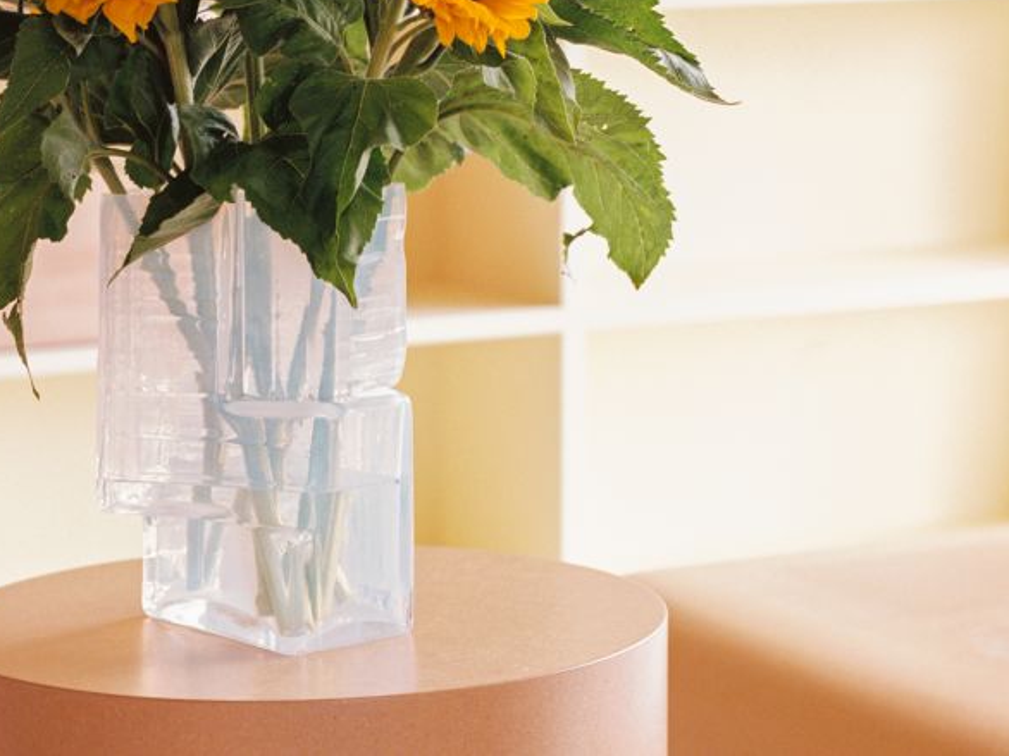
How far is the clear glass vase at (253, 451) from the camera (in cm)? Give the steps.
Edge pixels: (247, 204), (247, 645)
Real span ≈ 21.8 cm
Span in the image = 645 - 204 = 441 px
Focal length ≈ 3580 px
Depth = focal length · real span / span in the image = 3580 · 21.8 / 441 = 177.0 cm
